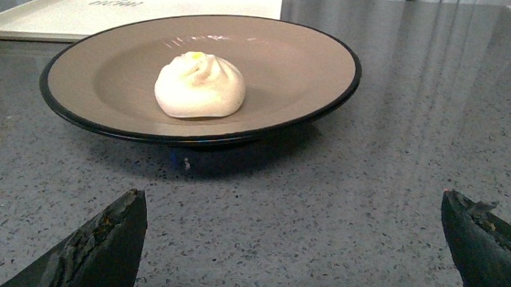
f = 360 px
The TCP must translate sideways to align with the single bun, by 1.7 inches to the left.
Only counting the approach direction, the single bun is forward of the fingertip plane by 5.0 inches.
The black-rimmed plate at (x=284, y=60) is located 9.0 inches from the end effector's fingertips.
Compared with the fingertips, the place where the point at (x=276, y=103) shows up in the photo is higher.
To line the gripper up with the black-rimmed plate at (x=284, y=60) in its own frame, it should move 0.6 inches to the right and 1.7 inches down.
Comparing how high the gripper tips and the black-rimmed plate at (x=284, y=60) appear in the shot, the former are lower.
